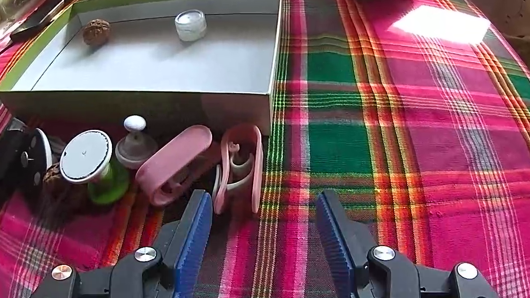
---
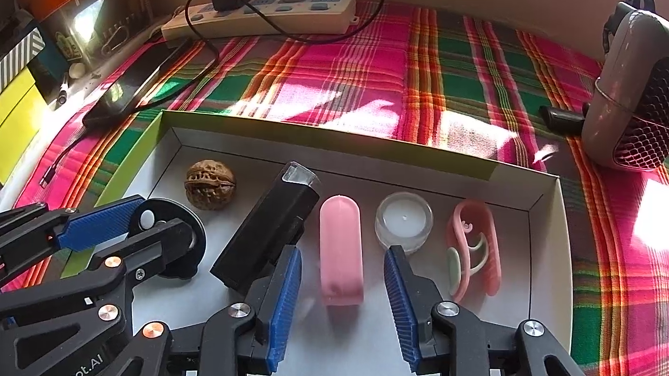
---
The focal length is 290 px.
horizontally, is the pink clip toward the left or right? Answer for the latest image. Right.
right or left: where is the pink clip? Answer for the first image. Left.
